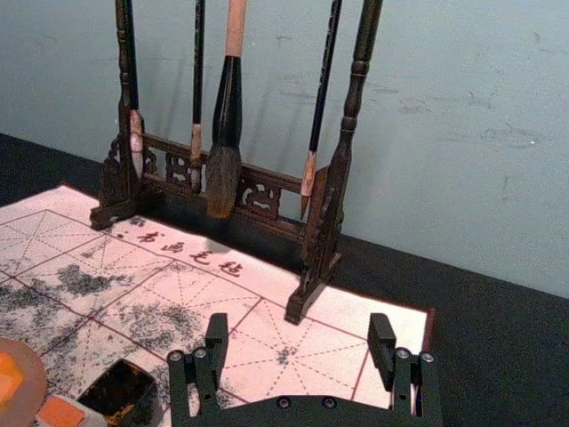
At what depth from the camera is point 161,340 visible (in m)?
0.265

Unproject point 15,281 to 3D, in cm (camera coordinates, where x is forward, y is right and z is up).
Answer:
(30.6, -23.5, -6.0)

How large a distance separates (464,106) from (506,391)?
26.1 centimetres

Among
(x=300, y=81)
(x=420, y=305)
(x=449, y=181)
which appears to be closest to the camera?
(x=420, y=305)

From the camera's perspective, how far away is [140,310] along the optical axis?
0.291m

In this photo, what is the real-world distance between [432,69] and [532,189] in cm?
16.0

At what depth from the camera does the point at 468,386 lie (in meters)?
0.257

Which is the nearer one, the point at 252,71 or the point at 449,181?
the point at 449,181

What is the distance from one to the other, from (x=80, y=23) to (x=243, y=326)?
1.636 feet

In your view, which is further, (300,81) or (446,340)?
(300,81)

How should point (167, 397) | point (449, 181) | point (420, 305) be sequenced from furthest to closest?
1. point (449, 181)
2. point (420, 305)
3. point (167, 397)

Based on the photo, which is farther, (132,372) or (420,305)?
(420,305)

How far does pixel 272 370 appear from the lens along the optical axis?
0.825 ft

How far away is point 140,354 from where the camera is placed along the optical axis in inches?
9.89

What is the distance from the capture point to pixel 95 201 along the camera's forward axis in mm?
453

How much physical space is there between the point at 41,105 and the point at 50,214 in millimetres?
297

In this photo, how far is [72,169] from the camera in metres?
0.544

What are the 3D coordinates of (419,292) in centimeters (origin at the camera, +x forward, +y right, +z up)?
(35.5, 13.9, -8.0)

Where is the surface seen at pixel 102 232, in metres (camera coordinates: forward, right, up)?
(0.392, -0.202, -0.021)

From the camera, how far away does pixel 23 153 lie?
0.579 meters

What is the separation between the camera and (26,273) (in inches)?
12.46

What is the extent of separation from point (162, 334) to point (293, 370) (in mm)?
105

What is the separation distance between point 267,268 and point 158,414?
7.08 inches
